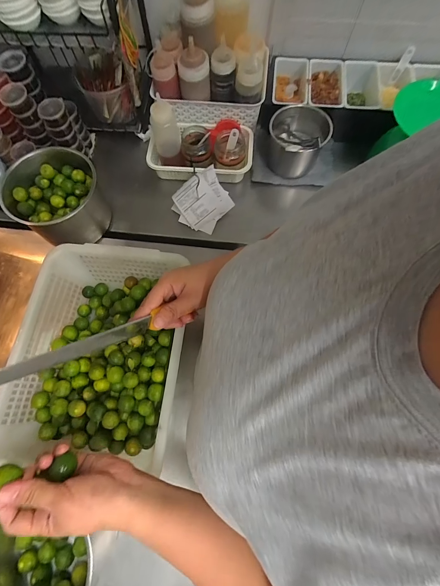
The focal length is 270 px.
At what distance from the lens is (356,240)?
8.14 inches

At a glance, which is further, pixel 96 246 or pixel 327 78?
pixel 327 78

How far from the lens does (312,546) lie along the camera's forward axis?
0.153 m

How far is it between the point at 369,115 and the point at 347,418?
754 millimetres

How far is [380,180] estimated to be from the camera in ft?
0.732

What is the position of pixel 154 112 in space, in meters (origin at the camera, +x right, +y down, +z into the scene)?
(-0.120, -0.327, 0.486)

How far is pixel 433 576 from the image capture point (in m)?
0.116

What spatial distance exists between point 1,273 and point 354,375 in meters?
0.683

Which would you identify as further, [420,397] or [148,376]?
[148,376]

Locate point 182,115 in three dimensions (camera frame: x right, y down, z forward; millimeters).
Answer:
(-86, -399, 606)

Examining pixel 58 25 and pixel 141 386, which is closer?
pixel 141 386

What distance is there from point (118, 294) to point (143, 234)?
16.5 centimetres

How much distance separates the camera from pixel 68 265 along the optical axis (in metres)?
0.478

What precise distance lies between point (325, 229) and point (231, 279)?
96 millimetres

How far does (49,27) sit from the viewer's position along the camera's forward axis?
0.500 metres

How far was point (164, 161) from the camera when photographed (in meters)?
0.593

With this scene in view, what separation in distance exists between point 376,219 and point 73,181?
544 mm

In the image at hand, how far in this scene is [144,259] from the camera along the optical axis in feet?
1.514

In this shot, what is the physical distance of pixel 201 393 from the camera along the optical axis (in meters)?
0.235

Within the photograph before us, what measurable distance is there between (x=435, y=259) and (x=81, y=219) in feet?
1.830

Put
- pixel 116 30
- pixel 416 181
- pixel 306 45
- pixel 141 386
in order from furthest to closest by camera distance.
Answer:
pixel 306 45
pixel 116 30
pixel 141 386
pixel 416 181

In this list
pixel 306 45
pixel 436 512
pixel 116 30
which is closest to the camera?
pixel 436 512

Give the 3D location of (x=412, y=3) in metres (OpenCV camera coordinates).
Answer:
(0.391, -0.593, 0.581)
